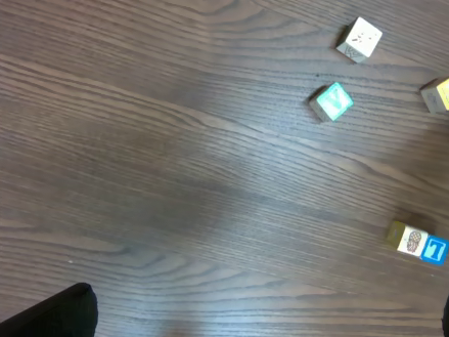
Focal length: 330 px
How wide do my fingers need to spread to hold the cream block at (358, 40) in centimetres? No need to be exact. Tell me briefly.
It's about 3 cm across.
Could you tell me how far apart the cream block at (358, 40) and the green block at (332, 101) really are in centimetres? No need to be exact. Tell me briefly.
7 cm or so.
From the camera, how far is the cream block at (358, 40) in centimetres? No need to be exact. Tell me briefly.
Its depth is about 34 cm.
